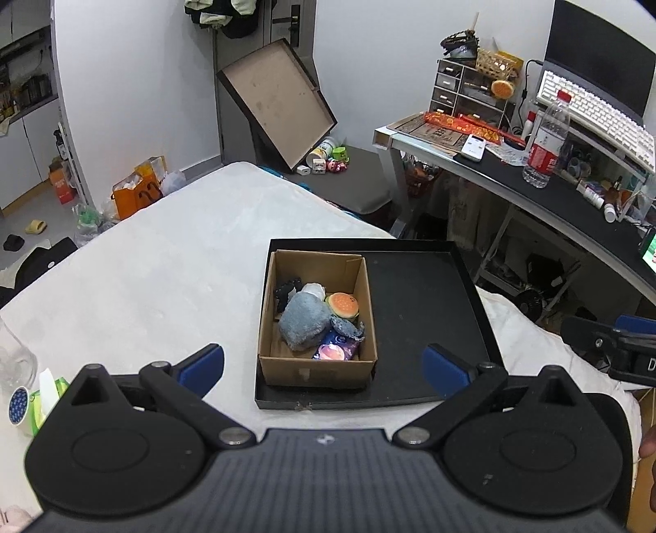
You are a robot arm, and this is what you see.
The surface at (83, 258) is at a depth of 56.4 centimetres.
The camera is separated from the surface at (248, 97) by 76.1 centimetres.
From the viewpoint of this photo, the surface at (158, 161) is 135.0 centimetres away.
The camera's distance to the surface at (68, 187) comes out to 140.4 centimetres.
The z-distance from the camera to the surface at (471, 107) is 65.4 centimetres.
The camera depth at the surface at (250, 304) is 51.4 centimetres.
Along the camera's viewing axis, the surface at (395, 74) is 85.5 centimetres out.
